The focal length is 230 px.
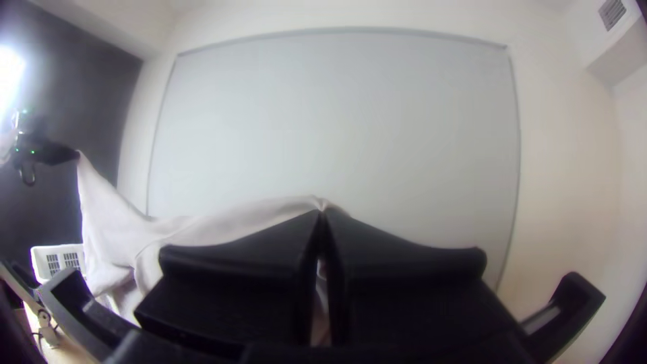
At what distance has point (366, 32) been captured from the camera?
880 mm

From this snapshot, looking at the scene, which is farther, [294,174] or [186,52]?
[186,52]

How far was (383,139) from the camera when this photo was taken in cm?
80.9

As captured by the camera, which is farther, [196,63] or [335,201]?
[196,63]

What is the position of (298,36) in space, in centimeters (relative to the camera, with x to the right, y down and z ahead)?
(-11.8, -54.3, 96.0)

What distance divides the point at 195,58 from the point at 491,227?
1680mm

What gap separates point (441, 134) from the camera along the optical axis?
75.8cm

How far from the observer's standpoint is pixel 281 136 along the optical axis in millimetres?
911

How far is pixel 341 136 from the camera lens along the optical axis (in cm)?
85.0

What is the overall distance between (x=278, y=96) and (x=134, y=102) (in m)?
1.312

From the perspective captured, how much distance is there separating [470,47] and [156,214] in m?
1.835

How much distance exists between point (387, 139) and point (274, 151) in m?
0.437

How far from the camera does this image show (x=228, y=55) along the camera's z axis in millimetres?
1057

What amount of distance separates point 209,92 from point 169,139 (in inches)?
14.74

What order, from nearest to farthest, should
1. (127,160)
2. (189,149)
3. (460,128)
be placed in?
(460,128)
(189,149)
(127,160)

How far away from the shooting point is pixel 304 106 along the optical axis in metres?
0.904

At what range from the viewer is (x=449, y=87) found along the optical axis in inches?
30.18

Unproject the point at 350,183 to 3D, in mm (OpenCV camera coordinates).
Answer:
(92, 104, 815)

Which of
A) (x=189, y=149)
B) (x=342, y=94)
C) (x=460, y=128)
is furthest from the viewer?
(x=189, y=149)

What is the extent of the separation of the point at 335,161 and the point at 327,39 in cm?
53.1

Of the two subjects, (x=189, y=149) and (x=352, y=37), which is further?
(x=189, y=149)

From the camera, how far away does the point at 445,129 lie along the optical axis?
0.755 metres

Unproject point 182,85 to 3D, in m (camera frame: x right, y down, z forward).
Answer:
(-0.827, -0.400, 1.127)
